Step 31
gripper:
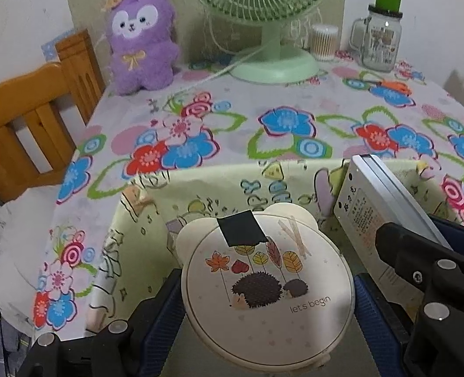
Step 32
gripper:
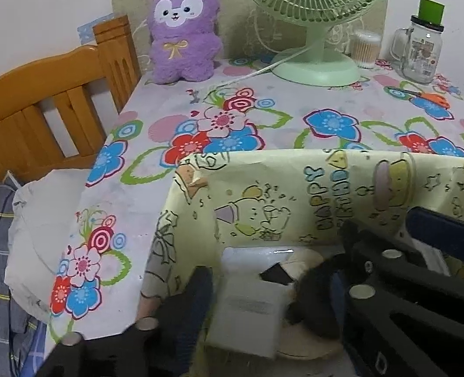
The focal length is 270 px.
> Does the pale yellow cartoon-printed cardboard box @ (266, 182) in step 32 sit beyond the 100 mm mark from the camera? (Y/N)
Y
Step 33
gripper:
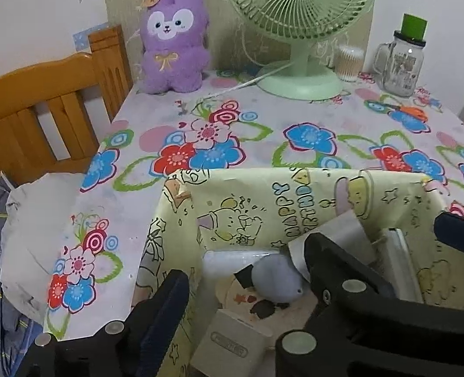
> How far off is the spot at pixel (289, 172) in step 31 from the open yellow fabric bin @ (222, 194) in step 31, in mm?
44 mm
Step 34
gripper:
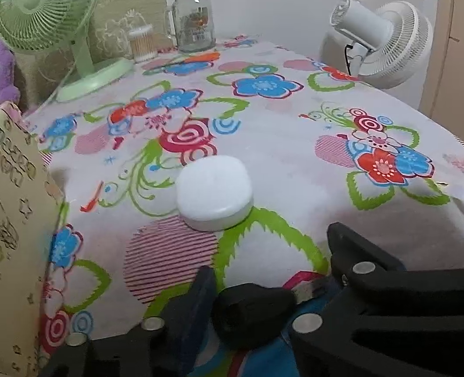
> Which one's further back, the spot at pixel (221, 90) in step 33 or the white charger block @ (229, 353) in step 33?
the spot at pixel (221, 90) in step 33
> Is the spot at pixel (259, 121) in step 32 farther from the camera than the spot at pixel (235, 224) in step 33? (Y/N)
Y
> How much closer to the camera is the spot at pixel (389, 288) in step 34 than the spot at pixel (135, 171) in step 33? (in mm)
279 mm
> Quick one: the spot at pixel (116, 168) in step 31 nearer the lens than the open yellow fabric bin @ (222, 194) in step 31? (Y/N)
N
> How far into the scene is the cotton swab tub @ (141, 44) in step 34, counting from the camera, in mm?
493 mm
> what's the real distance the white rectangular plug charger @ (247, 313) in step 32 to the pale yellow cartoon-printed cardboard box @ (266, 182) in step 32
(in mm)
87 mm
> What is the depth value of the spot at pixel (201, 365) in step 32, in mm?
139 mm
